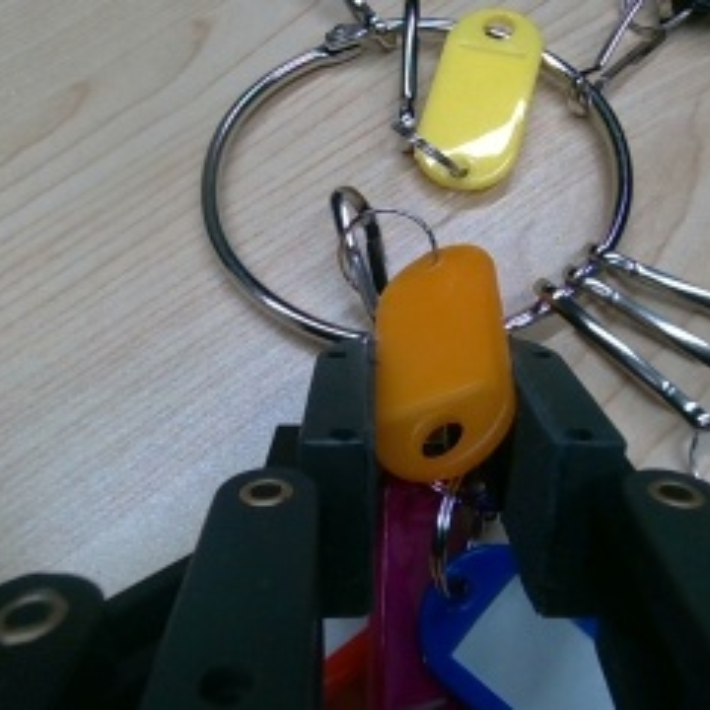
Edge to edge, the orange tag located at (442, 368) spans 1.8 centimeters.
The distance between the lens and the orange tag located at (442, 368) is 8.4 centimeters.
